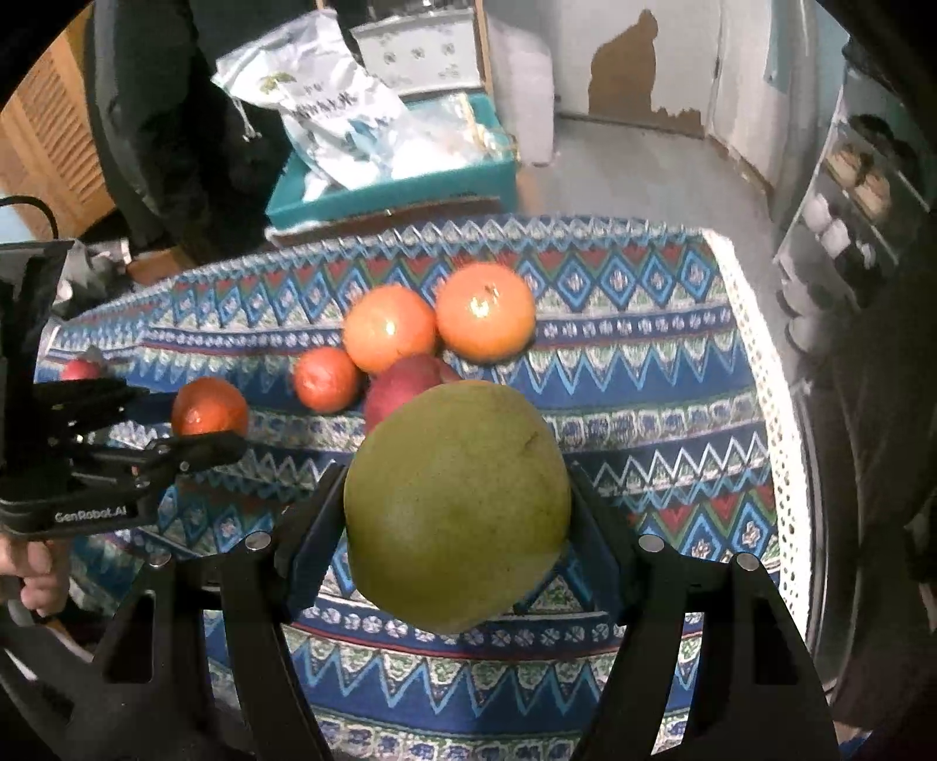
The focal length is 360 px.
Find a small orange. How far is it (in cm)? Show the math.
Position in the image: (486, 310)
Endpoints: (486, 262), (486, 363)
Apparent size = 363 - 262 = 101 px
True size ≈ 6.6 cm
Depth = focal length × true size / apparent size = 360 × 6.6 / 101 = 23.5 cm
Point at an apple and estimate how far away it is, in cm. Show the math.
Position in the image: (414, 373)
Endpoints: (364, 407), (443, 362)
Apparent size = √((443 - 364)² + (407 - 362)²) = 91 px
True size ≈ 5.1 cm
Depth = focal length × true size / apparent size = 360 × 5.1 / 91 = 20.2 cm
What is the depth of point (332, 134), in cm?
41.9
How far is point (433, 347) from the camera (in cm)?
23.7
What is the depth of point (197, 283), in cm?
32.6
